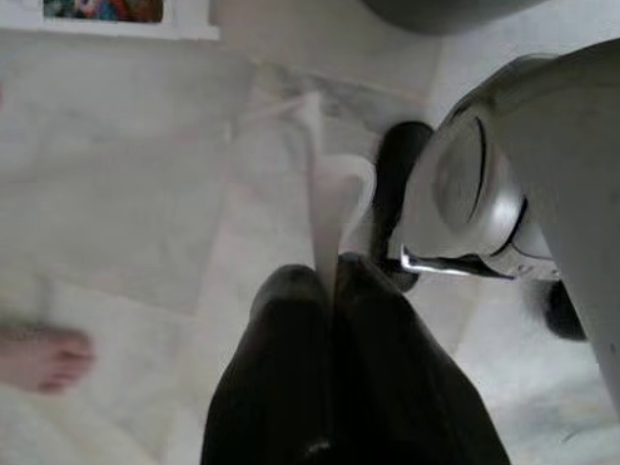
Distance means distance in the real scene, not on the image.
Measure the spot at column 573, row 382 to the spot at column 238, row 103, straight line. -> 0.533 m
between the spot at column 93, row 107 and the spot at column 439, row 206 which is further from camera -> the spot at column 93, row 107
I want to know how far the spot at column 540, row 293 is from the camera. -> 0.620 m
Taking depth into account, what's the distance between the spot at column 540, row 293 and the spot at column 434, row 41? -> 0.321 m
